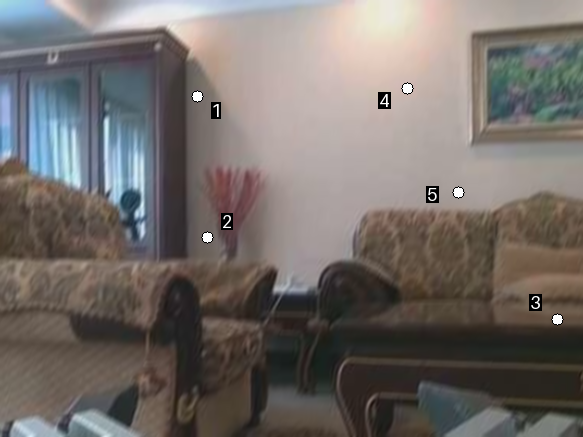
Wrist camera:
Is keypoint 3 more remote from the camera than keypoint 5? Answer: No.
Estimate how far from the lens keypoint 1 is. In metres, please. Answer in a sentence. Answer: The distance between the lens and keypoint 1 is 4.11 metres.
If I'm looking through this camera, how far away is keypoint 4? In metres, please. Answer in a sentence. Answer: Seen from the camera, keypoint 4 lies at a depth of 3.84 metres.
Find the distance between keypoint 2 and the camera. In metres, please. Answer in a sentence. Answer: The camera is separated from keypoint 2 by 4.04 metres.
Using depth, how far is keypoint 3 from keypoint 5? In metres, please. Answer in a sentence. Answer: Going straight from keypoint 3 to keypoint 5 covers 2.08 metres.
